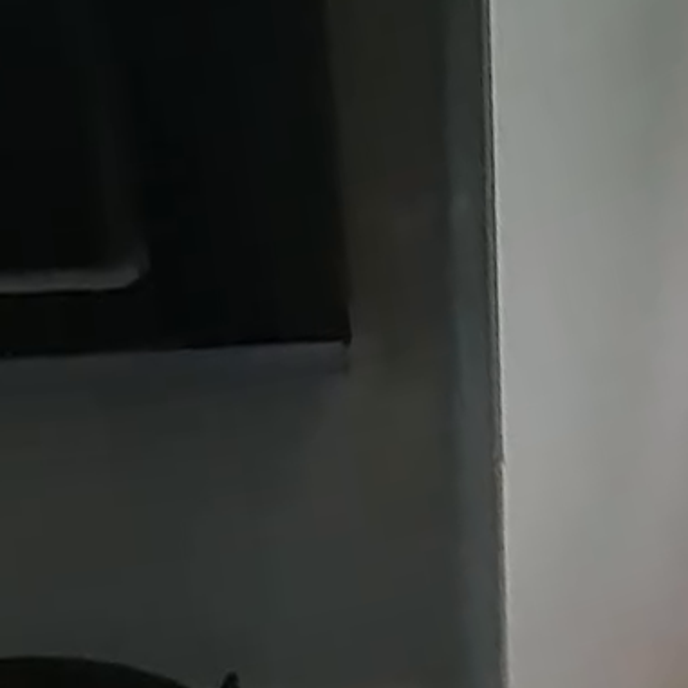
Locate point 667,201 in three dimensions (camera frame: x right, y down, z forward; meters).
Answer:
(0.112, -0.049, 0.471)

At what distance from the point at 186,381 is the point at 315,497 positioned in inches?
6.30

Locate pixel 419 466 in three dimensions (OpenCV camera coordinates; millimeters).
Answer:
(58, 95, 1051)

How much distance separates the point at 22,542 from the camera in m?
1.082

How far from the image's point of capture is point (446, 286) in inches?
35.99

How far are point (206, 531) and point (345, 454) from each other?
0.136 metres

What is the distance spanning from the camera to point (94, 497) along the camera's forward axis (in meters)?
1.058

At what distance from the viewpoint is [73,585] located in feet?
3.644

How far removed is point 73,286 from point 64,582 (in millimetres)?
302

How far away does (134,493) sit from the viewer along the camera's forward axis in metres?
1.060

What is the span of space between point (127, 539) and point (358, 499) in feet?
0.617

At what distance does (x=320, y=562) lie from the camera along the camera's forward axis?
3.644 ft

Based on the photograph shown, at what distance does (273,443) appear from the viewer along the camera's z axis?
103.2 cm

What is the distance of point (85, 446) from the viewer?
40.27 inches

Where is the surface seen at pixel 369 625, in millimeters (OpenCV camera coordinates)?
(21, 236, 1146)

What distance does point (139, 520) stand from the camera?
1.080 meters

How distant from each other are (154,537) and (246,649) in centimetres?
13.4
